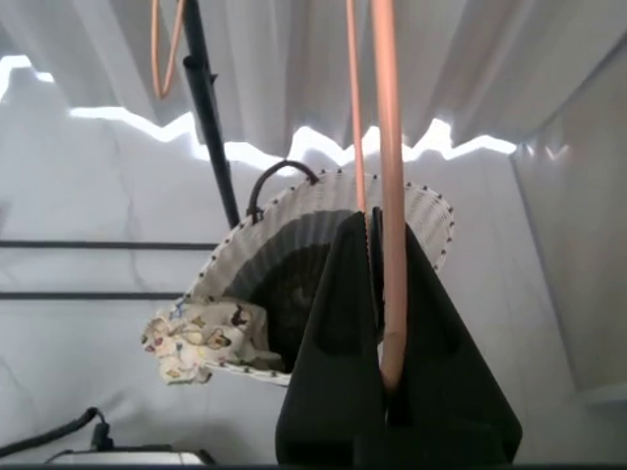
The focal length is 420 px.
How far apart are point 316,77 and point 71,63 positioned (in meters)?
0.663

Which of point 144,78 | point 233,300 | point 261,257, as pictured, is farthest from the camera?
point 144,78

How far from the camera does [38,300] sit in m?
1.108

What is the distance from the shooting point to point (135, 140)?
4.320 ft

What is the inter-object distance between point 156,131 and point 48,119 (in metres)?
0.323

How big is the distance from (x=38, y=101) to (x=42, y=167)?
0.806 ft

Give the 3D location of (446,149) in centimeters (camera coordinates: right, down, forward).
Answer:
(45.0, -29.0, 140.4)

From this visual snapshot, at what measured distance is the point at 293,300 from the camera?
1.134 metres

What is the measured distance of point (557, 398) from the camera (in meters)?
1.102

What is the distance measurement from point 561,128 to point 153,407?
4.505 ft

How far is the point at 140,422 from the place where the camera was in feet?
3.315

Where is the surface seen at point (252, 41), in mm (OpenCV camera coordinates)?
(-132, -425, 924)

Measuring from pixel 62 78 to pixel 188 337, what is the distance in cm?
95.8

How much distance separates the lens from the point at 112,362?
1061 millimetres

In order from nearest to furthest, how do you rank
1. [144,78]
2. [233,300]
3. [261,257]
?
[233,300] < [261,257] < [144,78]

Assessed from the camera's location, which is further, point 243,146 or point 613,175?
point 243,146

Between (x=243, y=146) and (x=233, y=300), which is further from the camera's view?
(x=243, y=146)

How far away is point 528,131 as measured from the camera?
135.2 cm

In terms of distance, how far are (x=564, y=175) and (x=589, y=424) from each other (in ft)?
2.295

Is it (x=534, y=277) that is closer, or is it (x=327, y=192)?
(x=327, y=192)

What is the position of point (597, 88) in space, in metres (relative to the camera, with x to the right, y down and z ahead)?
(0.784, -0.406, 1.109)

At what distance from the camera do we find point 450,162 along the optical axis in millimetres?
1384

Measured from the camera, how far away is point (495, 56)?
3.637 ft
